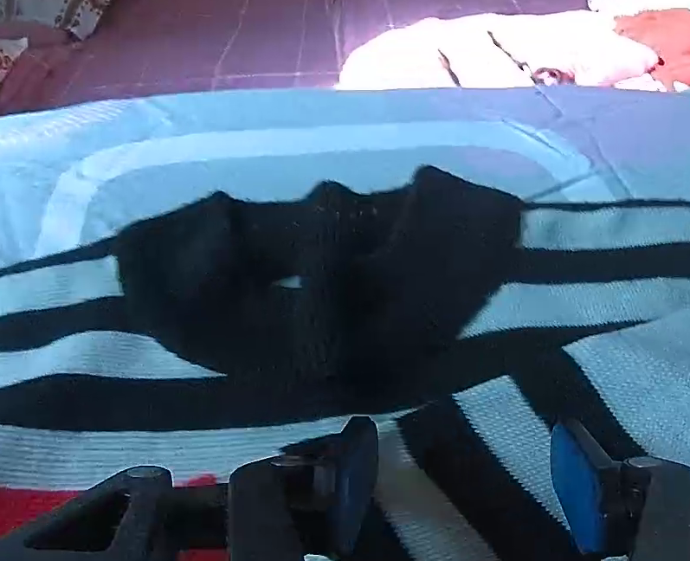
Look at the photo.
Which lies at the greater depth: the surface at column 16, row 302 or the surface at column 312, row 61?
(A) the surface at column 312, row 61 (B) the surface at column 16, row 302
(A)
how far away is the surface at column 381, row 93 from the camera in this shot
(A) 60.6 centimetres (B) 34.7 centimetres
(B)
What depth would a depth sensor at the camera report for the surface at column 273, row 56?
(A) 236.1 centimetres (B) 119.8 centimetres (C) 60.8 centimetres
(B)
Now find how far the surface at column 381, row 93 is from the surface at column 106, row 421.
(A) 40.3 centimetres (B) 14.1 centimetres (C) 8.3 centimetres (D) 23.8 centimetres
(D)
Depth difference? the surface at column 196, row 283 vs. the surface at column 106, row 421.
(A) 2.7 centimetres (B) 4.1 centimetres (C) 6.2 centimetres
(B)
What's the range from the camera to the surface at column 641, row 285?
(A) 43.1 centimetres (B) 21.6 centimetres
(B)
